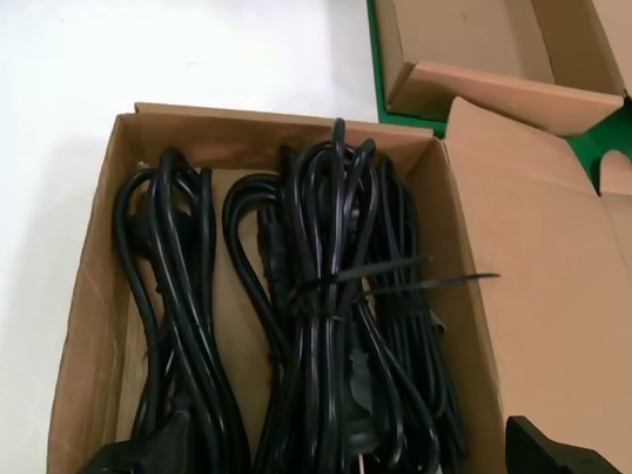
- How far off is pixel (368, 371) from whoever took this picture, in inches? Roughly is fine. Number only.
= 9
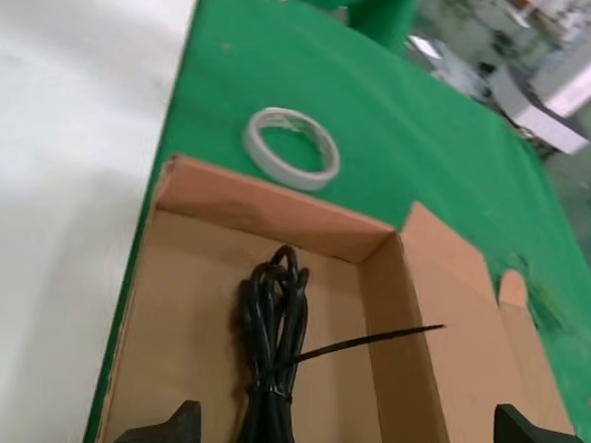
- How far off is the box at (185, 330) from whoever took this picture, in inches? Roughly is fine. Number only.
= 11
